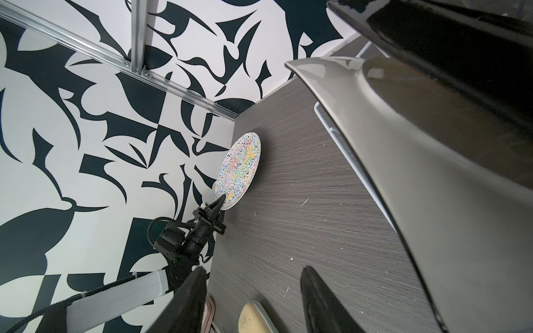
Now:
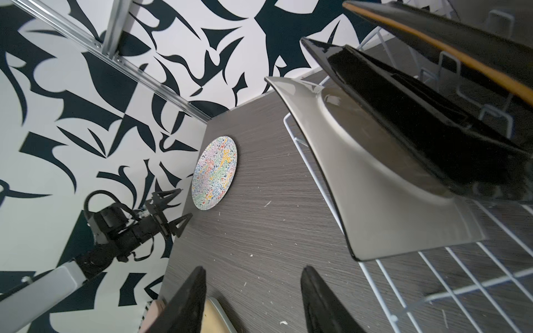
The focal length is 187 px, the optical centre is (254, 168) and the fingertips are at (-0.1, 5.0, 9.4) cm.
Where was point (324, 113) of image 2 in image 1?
[367, 93]
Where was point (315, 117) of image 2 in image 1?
[354, 101]
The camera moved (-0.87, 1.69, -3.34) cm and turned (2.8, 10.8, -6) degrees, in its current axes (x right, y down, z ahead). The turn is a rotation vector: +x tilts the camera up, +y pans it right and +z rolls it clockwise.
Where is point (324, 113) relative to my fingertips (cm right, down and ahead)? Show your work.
Match in image 1: (367, 93)
Lens distortion: small
With the camera's turn undone = (367, 93) rotated by (-2.8, -10.8, 6) degrees = (328, 119)
Parallax in y = 119 - 113 = 6 px, too small to triangulate
Estimated depth ≈ 16.4 cm
Right of the camera ≈ 6.2 cm
Down from the camera ≈ -4.6 cm
From the fingertips = (right, down, depth) - fingertips = (6.2, -4.6, 16.4) - (-0.1, 5.0, 9.4) = (6.3, -9.6, 7.0) cm
Would the fingertips close on that exact spot? no
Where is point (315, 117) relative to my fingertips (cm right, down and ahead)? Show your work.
Match in image 1: (354, 101)
Lens distortion: small
With the camera's turn undone = (354, 101) rotated by (-2.8, -10.8, 6) degrees = (317, 124)
Parallax in y = 124 - 117 = 7 px, too small to triangulate
Estimated depth ≈ 16.2 cm
Right of the camera ≈ 5.3 cm
Down from the camera ≈ -4.1 cm
From the fingertips = (right, down, depth) - fingertips = (5.3, -4.1, 16.2) - (-0.1, 5.0, 9.4) = (5.4, -9.1, 6.8) cm
Would the fingertips close on that exact spot? no
